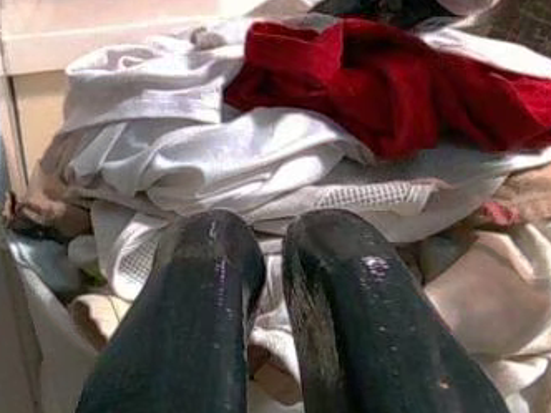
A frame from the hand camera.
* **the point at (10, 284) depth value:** 411 millimeters.
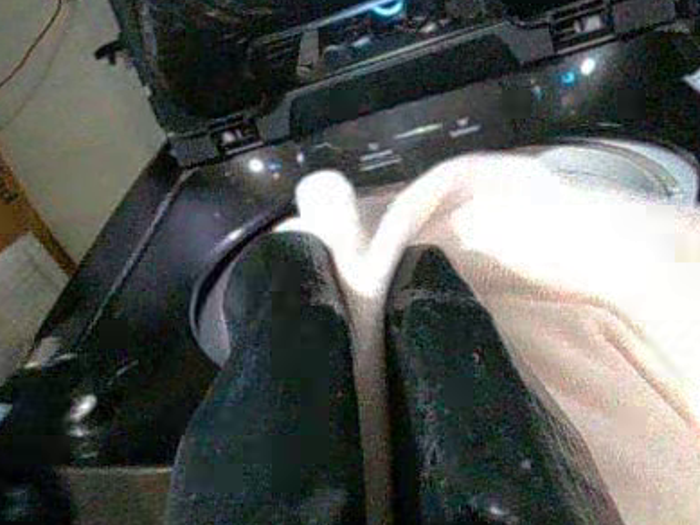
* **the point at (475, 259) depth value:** 105 millimeters.
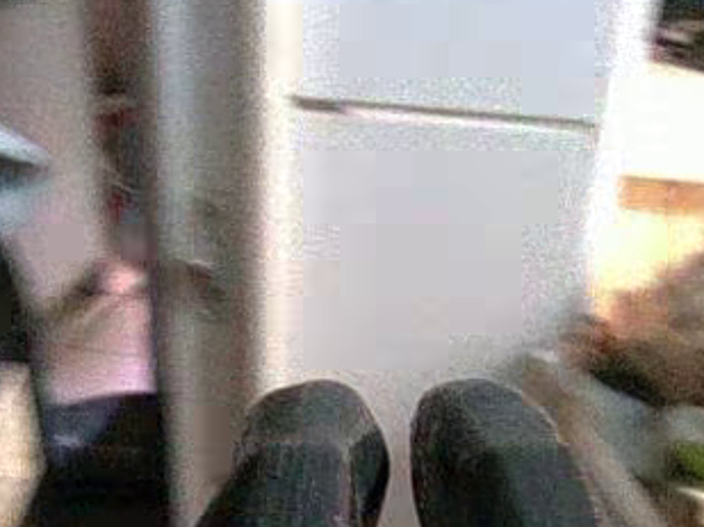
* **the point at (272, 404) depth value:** 95 millimeters.
